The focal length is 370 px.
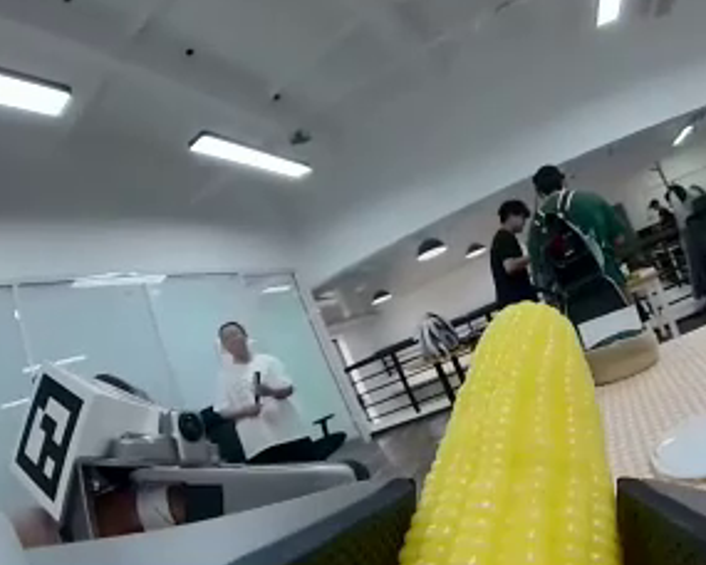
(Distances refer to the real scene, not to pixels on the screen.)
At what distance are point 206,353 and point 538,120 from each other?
4.025 m

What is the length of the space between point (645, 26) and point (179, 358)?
5764 mm

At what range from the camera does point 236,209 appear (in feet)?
14.922

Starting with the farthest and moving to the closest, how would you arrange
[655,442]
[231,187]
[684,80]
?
[231,187], [684,80], [655,442]

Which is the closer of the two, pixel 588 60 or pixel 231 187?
pixel 588 60

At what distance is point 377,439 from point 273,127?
141.84 inches

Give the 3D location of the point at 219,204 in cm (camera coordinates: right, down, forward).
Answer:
(-150.1, -84.2, 437.8)

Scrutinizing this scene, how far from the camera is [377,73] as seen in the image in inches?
145.00

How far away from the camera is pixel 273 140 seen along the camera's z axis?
13.762 feet

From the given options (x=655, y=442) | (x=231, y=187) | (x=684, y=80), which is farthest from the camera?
(x=231, y=187)

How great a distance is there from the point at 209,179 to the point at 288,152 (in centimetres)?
92.5

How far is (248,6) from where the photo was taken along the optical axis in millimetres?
2718

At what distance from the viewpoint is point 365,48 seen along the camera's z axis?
11.125ft

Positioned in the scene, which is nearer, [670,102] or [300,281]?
[670,102]

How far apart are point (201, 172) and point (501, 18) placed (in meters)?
3.462

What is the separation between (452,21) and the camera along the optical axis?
3187 millimetres

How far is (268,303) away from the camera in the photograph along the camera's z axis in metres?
4.442

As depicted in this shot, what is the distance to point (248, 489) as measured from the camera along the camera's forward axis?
0.540 feet

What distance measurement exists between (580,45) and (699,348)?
420.3 centimetres

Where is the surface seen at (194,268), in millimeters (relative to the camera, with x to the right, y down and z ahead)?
(-1536, -131, 3832)

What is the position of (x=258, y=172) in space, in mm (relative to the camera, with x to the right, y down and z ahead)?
(-1153, -1282, 4657)

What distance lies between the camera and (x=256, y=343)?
13.383ft

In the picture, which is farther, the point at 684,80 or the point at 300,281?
the point at 300,281
